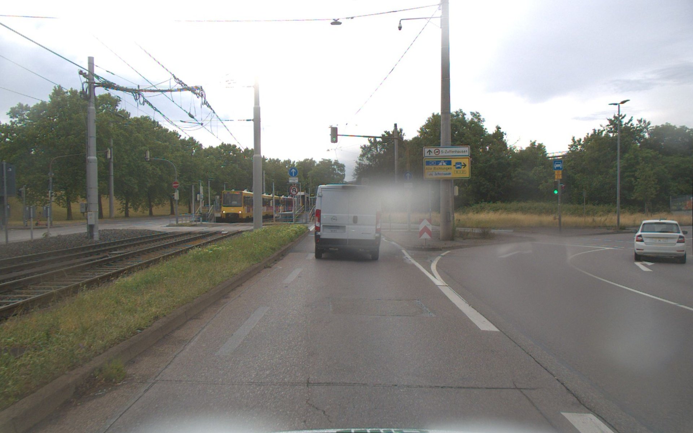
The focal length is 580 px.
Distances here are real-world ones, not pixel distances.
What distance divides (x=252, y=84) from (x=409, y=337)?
25148 millimetres

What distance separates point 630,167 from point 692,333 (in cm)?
6085

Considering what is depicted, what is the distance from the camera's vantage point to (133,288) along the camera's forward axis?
30.2 ft

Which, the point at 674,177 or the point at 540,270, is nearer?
the point at 540,270

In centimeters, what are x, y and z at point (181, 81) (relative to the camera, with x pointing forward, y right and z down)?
(2474, -727, -534)

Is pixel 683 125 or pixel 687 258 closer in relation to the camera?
pixel 687 258

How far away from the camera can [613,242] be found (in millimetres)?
29430

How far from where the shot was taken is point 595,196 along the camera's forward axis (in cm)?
6258

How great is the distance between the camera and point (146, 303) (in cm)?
796

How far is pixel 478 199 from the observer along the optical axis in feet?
232

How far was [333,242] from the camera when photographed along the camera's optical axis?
16.9 metres

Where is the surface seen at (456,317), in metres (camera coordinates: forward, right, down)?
(8.31, 1.49, 1.42)

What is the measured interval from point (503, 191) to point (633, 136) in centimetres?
1816

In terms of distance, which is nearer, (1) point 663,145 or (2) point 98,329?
(2) point 98,329

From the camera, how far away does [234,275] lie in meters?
11.8

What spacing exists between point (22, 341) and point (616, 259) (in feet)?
61.1

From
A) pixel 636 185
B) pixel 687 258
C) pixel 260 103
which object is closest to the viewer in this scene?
pixel 687 258

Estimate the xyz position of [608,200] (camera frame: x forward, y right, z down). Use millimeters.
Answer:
(62363, 27434, -1235)

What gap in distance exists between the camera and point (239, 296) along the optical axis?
392 inches

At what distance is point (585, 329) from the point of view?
24.9ft

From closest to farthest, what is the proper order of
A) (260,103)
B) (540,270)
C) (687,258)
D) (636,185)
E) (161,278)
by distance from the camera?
(161,278)
(540,270)
(687,258)
(260,103)
(636,185)

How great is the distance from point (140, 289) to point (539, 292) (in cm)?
713

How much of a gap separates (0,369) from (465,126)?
76558 mm
